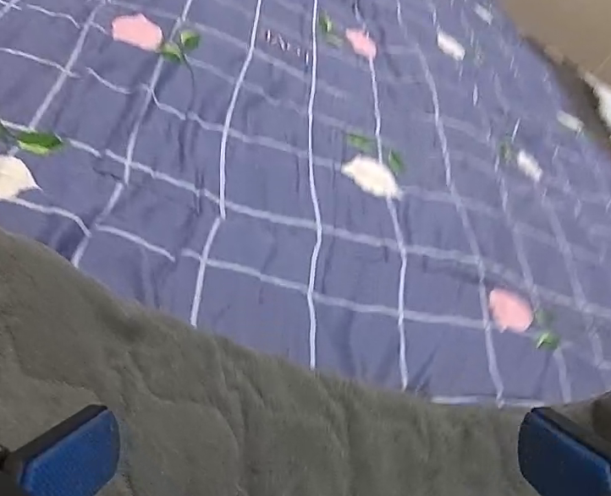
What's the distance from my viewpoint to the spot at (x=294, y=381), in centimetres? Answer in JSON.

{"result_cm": 28.0}

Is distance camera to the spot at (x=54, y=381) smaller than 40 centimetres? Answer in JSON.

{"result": true}

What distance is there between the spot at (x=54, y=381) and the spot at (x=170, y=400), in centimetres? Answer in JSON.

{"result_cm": 4.7}

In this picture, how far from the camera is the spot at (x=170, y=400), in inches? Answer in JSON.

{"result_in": 9.5}

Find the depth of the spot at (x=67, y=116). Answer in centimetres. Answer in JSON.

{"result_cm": 35.7}

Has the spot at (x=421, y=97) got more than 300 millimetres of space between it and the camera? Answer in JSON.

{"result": true}

